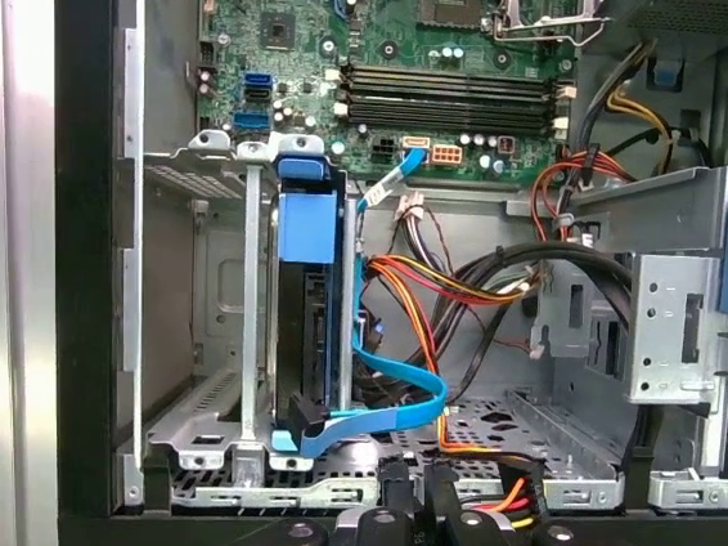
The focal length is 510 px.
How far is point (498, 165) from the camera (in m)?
0.339
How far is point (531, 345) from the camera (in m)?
0.315
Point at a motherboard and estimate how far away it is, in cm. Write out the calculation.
Location: (385, 70)
Edge pixels: (197, 73), (558, 88)
Size in pixels = √((558 - 197)² + (88 - 73)²) = 361 px
Actual size ≈ 23.4 cm
Depth = focal length × actual size / size in pixels = 510 × 23.4 / 361 = 33.1 cm
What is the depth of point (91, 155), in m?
0.175
